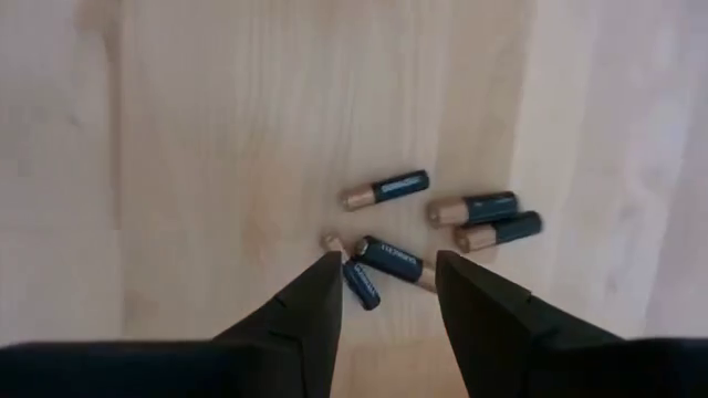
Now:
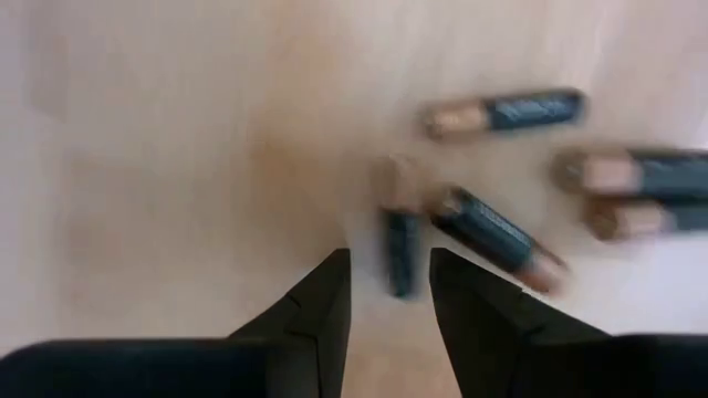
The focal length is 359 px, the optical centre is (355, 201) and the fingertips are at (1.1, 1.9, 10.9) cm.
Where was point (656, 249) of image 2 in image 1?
[501, 252]
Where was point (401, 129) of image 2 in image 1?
[329, 209]
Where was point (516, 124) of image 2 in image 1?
[394, 195]
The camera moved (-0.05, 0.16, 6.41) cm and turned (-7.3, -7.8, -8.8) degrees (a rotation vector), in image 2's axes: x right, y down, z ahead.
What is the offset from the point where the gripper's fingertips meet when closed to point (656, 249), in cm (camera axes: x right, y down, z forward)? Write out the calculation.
Match in image 1: (501, 252)
Lens distortion: small
Without the rotation = (501, 252) rotated by (7.3, 7.8, 8.8) degrees = (552, 235)
Parallax in x = 552 - 656 = -104 px
Pixels from centre = 552 - 355 = 197 px
Depth = (focal length * move right - pixels from centre * move ahead) / parallax = (359 * (-0.05) - 197 * 6.41) / (-104) = (-17.95 - 1262.77) / (-104) = -1280.72 / (-104) = 12.3 cm
Right of the camera ≈ 10.5 cm
Down from the camera ≈ 1.7 cm
From the fingertips = (right, down, depth) - fingertips = (10.5, 1.7, 12.3) - (1.1, 1.9, 10.9) = (9.4, -0.2, 1.4) cm
Between the fingers? no
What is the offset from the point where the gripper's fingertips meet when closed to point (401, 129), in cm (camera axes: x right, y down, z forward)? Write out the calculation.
Match in image 1: (329, 209)
Lens distortion: small
Without the rotation = (329, 209) rotated by (7.3, 7.8, 8.8) degrees = (380, 163)
Parallax in y = 163 - 129 = 34 px
Pixels from centre = 163 - 201 = -38 px
Depth = (focal length * move down - pixels from centre * move ahead) / parallax = (359 * 0.16 - (-38) * 6.41) / 34 = (57.44 - (-243.58)) / 34 = 301.02 / 34 = 8.9 cm
Right of the camera = (x - centre x) * depth / focal length = (401 - 355) * 8.9 / 359 = 1.1 cm
Down from the camera = (y - centre y) * depth / focal length = (129 - 201) * 8.9 / 359 = -1.8 cm
From the fingertips = (right, down, depth) - fingertips = (1.1, -1.8, 8.9) - (1.1, 1.9, 10.9) = (0.0, -3.7, -2.0) cm
Between the fingers? no
